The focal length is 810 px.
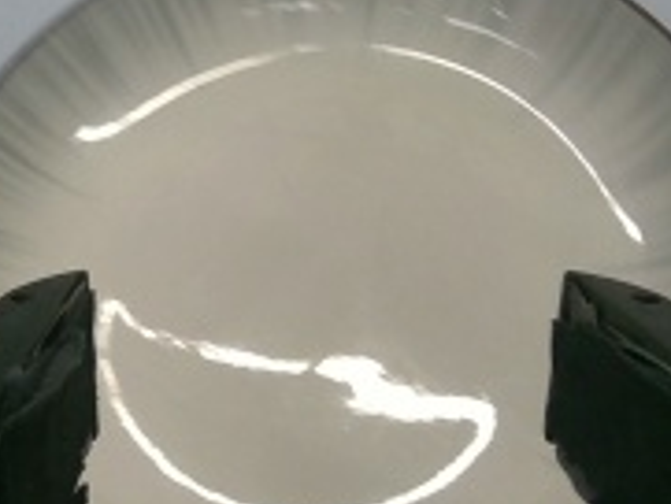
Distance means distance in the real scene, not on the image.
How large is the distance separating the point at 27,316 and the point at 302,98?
140 mm

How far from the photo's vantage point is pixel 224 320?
18.7 cm

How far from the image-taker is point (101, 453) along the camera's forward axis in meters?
0.173

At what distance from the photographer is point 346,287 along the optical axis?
0.188 meters

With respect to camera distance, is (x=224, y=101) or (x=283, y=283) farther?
(x=224, y=101)

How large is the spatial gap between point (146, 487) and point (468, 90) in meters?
0.123

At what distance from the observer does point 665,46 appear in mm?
184

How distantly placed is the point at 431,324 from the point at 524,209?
1.40 inches

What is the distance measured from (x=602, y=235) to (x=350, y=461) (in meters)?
0.076

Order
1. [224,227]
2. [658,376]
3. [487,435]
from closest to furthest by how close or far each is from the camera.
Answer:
[658,376], [487,435], [224,227]

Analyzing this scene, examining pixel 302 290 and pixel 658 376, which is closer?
pixel 658 376

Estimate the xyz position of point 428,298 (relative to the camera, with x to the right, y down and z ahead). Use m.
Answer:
(0.021, 0.011, 0.186)

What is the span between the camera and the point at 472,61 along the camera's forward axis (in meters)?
0.210

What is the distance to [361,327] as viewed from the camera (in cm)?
18.4

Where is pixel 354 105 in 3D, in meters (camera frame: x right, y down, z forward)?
(0.004, -0.038, 0.212)

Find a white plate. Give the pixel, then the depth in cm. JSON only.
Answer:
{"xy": [342, 302], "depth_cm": 18.7}

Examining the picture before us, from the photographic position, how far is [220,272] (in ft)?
0.632

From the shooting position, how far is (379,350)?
181mm
